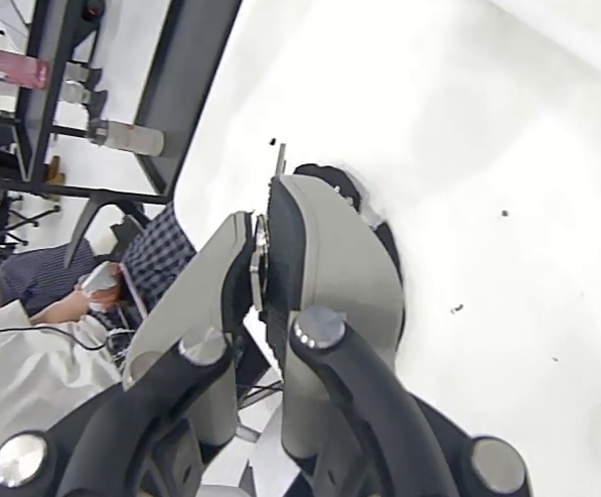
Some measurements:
How far does the spot at column 545, row 87 lie from the point of view of this shot? Reply in plain English.
Answer: Maybe 0.348m.
How far does the spot at column 524, row 369 lie from the point of view of this shot? Reply in plain English.
Answer: Maybe 0.359m.
How far does the spot at column 564, row 61 lie from the point of view of this shot? Reply in plain English.
Answer: Maybe 0.336m.
How far does the spot at column 26, row 393 lie from the point of view of this shot? Reply in plain English.
Answer: Maybe 0.794m.
How far does the spot at column 545, row 268 lie from the point of view of this shot? Reply in plain English.
Answer: Maybe 0.348m.
How far does the spot at column 28, row 217 lie from the point of view of this shot? Reply in plain English.
Answer: Maybe 3.576m.
Looking at this photo, what's the depth of the spot at column 168, row 107? Reply in plain English.
Answer: I'd estimate 1.260m.
The spot at column 545, row 87 from the spot at column 28, row 217, distance? Reply in plain English.
Answer: Straight line: 3.964m.
